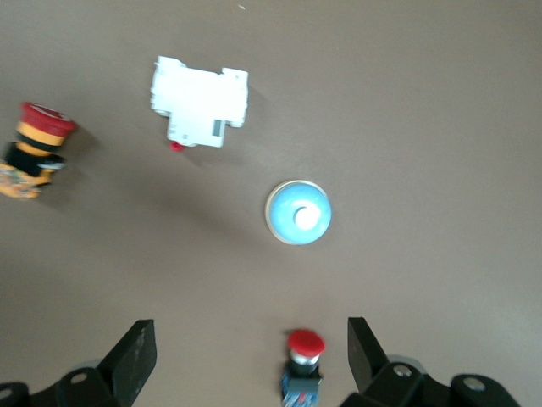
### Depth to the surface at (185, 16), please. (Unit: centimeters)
29

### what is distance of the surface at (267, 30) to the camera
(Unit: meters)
0.30

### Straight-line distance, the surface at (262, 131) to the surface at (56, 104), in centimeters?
19

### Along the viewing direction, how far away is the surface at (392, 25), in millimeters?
318

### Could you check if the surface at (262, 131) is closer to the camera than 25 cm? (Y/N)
N

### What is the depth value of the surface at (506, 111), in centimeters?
34

